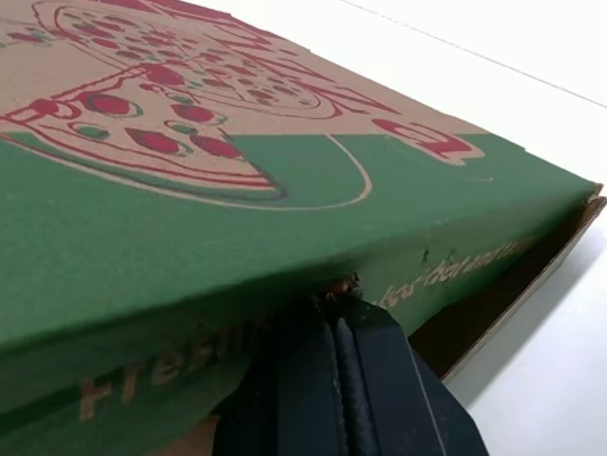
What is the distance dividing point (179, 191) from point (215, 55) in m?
0.113

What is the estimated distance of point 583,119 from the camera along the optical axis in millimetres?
280

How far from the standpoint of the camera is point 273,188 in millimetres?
90

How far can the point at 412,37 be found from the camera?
0.341 metres

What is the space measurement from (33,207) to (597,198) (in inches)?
7.41

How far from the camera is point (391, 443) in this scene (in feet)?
0.197

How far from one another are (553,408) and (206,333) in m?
0.161

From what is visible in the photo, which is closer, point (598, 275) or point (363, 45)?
point (598, 275)

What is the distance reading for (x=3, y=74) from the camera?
0.321ft

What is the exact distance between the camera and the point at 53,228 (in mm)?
60

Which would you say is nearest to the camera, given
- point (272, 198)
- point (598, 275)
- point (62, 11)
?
point (272, 198)

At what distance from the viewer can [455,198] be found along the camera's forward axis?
0.119 m

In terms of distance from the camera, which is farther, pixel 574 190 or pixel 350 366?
pixel 574 190

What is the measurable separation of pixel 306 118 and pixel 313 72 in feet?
0.243

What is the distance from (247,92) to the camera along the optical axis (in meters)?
0.145

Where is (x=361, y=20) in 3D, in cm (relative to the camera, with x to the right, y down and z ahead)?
(3.8, -13.9, 35.9)

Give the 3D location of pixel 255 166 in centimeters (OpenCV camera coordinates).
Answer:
(-0.9, -1.1, 9.8)

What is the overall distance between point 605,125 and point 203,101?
23.7 cm

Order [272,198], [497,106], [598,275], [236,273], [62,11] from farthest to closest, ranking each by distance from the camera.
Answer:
1. [497,106]
2. [598,275]
3. [62,11]
4. [272,198]
5. [236,273]

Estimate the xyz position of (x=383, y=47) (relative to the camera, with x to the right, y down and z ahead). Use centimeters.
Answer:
(5.0, -11.4, 33.7)

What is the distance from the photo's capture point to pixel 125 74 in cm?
12.2

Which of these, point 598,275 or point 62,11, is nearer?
point 62,11

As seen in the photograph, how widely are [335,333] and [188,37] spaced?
0.143m
